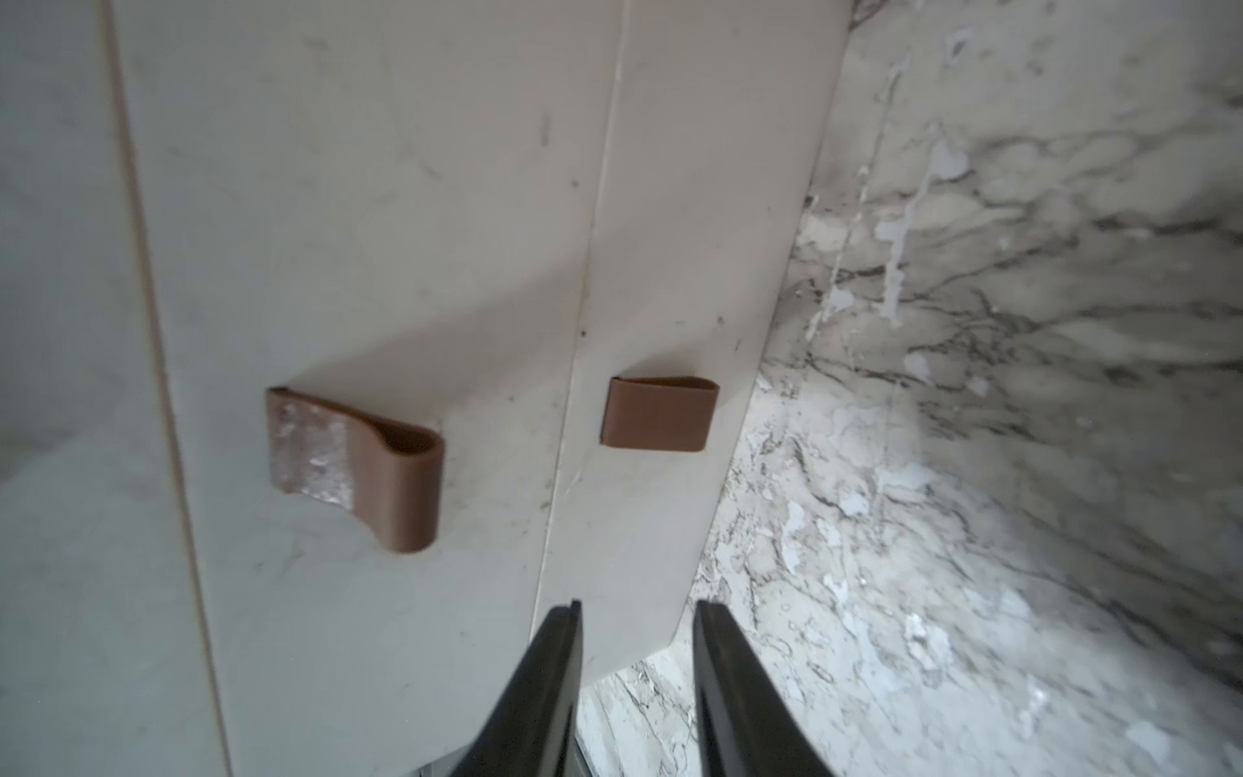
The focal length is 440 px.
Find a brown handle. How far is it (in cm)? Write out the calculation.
Location: (659, 413)
Opposite edges: (657, 450), (660, 375)
Size in the image = sqrt((660 - 657)^2 + (450 - 375)^2) = 75 px
Actual size ≈ 2.2 cm
Depth = focal length * actual size / size in the image = 440 * 2.2 / 75 = 12.9 cm
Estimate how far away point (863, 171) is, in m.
0.127
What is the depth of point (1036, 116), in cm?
9.6
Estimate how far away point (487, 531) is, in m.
0.120
